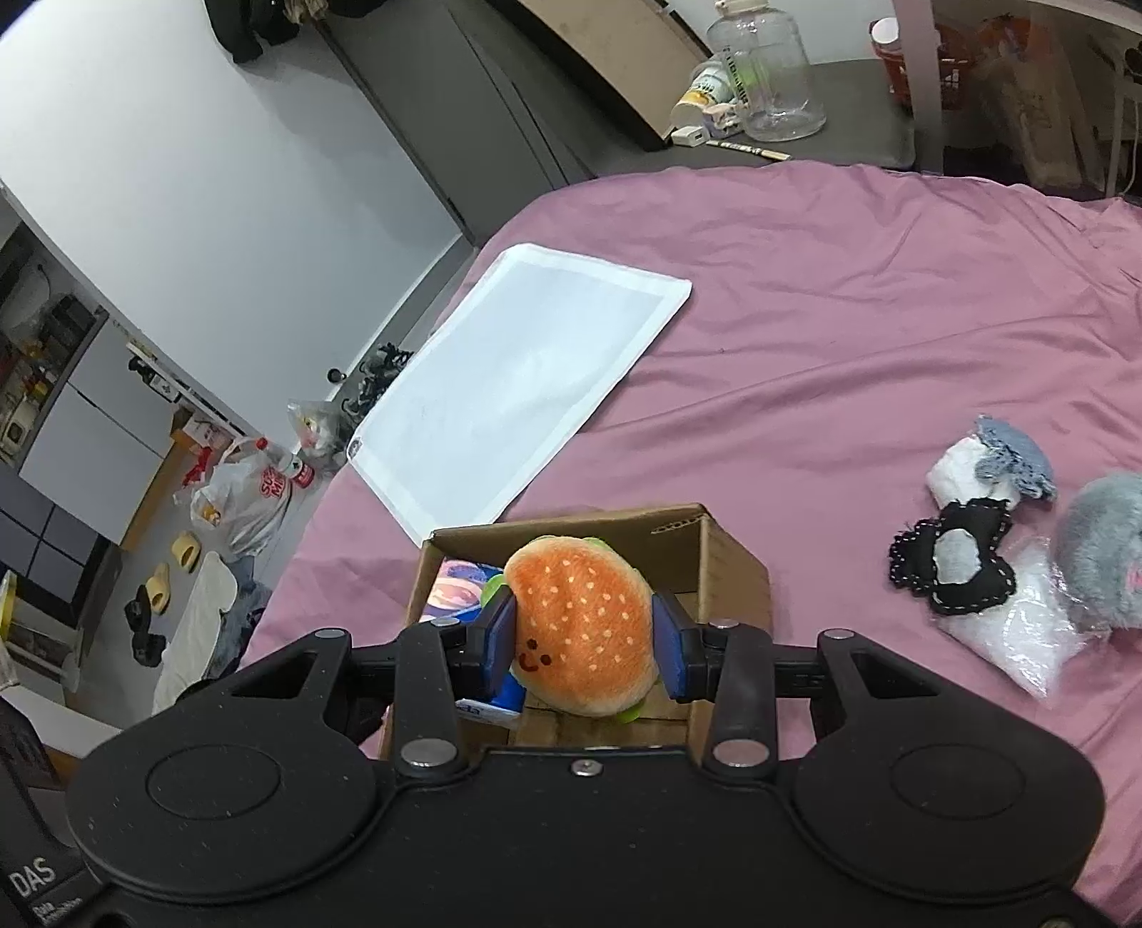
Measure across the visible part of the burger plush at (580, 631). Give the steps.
Real size ≈ 4.8 cm
Endpoints: (575, 537), (585, 718)
Apparent size = √((585 − 575)² + (718 − 537)²) = 181 px
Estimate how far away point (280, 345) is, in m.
1.239
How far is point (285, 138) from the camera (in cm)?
105.6
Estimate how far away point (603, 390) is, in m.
0.402
